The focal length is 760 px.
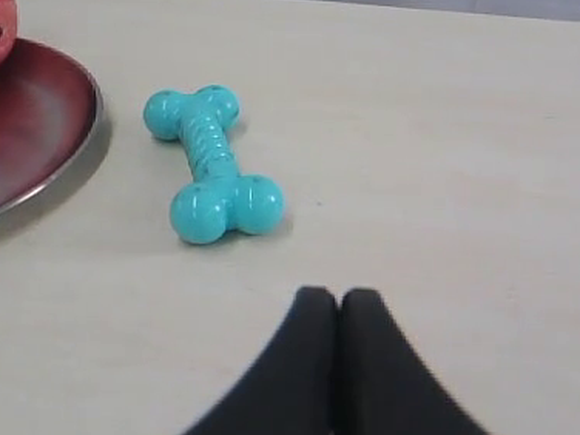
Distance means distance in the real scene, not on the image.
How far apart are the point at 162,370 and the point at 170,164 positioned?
0.528ft

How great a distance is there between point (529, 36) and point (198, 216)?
1.241 ft

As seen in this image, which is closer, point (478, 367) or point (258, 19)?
point (478, 367)

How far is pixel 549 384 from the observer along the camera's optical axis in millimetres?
343

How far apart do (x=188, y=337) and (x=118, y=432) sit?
2.19 inches

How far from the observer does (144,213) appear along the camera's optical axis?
1.417 feet

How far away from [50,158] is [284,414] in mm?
404

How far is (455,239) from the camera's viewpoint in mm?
419

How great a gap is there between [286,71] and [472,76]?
5.64 inches

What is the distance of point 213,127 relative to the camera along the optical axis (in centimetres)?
45.2

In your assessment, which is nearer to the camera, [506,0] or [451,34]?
[451,34]

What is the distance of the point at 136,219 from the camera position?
42.7 cm

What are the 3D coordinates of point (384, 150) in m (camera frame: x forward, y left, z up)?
(0.488, -0.061, 0.043)

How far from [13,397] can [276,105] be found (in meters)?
0.271

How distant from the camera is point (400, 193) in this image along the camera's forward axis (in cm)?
45.1

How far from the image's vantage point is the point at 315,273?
39.5 centimetres

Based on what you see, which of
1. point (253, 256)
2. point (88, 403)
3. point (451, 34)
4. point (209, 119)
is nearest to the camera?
point (88, 403)

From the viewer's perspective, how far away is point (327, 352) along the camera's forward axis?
0.316 ft

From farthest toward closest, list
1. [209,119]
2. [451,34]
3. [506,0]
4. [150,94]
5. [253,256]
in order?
[506,0]
[451,34]
[150,94]
[209,119]
[253,256]

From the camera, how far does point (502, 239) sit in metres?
0.420

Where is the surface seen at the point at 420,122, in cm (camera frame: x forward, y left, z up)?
(51.6, -9.0, 6.5)

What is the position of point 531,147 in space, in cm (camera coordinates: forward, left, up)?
(49.5, -15.9, 4.6)

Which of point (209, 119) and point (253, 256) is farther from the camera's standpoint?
point (209, 119)
